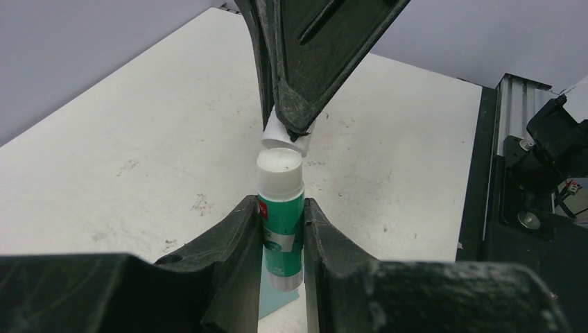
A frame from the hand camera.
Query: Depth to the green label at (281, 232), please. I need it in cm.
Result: 12.6 cm.
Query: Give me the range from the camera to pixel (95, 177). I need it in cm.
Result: 45.4 cm.
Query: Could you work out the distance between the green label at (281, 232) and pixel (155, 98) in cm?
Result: 53.9 cm.
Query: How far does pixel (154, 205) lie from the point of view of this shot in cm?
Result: 43.2 cm.
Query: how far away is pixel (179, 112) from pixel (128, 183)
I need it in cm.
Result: 16.6 cm.
